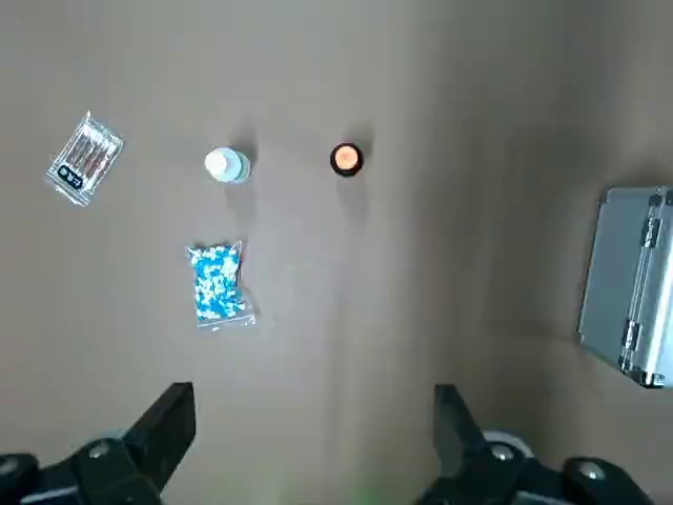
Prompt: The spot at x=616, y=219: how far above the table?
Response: roughly 5.4 cm

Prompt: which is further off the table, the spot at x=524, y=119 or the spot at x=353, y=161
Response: the spot at x=353, y=161

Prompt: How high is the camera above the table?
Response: roughly 63.4 cm

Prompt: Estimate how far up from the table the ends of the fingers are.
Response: roughly 48.7 cm

